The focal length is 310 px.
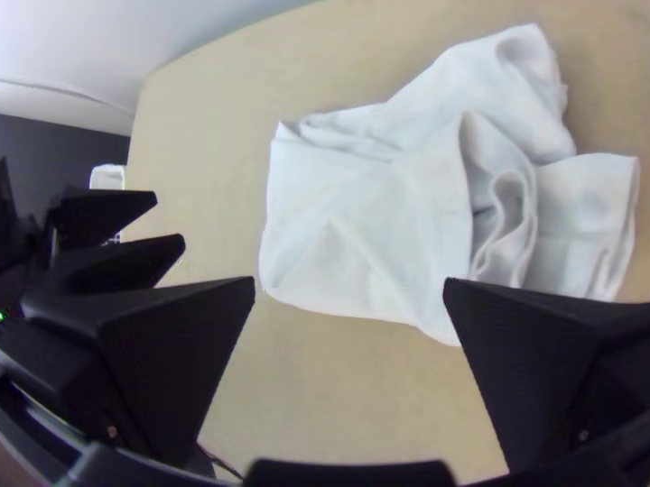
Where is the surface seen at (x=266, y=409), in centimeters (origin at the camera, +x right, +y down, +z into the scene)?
(-8.2, 22.9, 37.5)

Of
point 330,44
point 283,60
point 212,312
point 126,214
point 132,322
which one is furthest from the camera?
point 283,60

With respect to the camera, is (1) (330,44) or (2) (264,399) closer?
(1) (330,44)

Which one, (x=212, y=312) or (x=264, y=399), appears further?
(x=264, y=399)

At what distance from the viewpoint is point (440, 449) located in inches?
9.76

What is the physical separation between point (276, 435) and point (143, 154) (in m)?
0.57

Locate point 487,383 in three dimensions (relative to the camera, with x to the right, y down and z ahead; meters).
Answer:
(0.045, 0.042, 0.074)

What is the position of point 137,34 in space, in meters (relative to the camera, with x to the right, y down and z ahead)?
(-0.367, -0.372, 0.402)

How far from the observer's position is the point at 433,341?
0.25m

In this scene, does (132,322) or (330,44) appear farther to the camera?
(330,44)

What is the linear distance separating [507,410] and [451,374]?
7.97 inches

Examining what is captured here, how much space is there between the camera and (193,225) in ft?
1.43

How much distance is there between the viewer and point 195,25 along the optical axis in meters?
0.39

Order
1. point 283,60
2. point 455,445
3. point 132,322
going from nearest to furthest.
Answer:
point 132,322, point 455,445, point 283,60

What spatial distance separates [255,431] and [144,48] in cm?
71.6

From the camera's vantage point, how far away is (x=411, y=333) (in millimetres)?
260

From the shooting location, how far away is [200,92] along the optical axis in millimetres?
425

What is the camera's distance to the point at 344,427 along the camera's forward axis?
1.010 ft

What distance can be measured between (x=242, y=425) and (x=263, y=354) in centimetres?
16.4

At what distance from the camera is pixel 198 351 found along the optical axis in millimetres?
73

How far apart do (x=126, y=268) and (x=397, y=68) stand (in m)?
0.27

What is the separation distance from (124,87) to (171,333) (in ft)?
2.96

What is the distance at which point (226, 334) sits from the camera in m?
0.09
